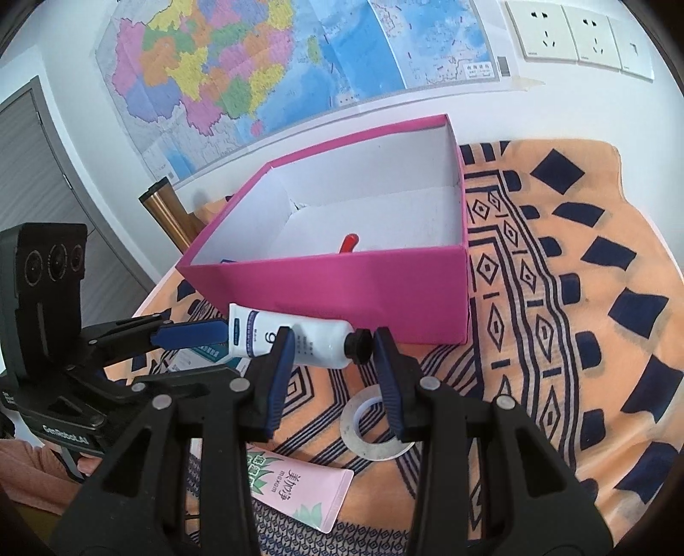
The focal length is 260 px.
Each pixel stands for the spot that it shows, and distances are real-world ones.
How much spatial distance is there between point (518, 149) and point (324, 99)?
287 mm

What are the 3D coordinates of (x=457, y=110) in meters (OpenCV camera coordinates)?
(0.169, -0.212, 0.277)

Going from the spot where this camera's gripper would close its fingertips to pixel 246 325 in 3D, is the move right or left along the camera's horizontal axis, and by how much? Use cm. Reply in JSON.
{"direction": "left", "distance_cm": 5.5}

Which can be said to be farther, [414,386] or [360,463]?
[360,463]

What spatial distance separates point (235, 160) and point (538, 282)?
21.96 inches

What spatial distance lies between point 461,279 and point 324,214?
0.304 m

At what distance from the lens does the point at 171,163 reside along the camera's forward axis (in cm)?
58.5

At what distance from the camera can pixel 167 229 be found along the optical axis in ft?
1.666

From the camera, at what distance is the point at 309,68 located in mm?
309

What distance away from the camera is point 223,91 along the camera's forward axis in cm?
38.1

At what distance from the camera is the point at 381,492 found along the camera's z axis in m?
0.125

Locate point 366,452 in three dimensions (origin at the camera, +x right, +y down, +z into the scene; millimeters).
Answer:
(24, 124, 144)

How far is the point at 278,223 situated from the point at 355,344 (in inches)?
13.45

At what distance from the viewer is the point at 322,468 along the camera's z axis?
0.481 feet

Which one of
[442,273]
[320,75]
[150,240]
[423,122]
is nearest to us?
[442,273]

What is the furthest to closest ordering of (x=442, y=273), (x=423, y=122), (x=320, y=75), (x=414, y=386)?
(x=320, y=75) > (x=423, y=122) > (x=442, y=273) > (x=414, y=386)

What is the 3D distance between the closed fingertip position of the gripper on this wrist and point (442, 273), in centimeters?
6.9

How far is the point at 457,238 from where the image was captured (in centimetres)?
26.0

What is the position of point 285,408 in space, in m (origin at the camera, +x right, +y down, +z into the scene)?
(-0.040, 0.122, 0.204)

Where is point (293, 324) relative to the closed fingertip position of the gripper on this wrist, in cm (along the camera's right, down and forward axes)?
(-2.1, -0.6, 1.0)

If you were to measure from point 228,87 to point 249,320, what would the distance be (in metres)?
0.445

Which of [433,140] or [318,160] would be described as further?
[318,160]

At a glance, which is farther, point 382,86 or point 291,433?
point 382,86

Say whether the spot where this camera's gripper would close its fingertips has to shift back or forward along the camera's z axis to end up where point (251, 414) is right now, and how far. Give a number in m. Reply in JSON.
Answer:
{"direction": "back", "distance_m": 0.063}

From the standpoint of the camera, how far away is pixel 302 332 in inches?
5.25

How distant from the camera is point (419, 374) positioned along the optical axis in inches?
3.21

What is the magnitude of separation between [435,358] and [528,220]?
20.1cm
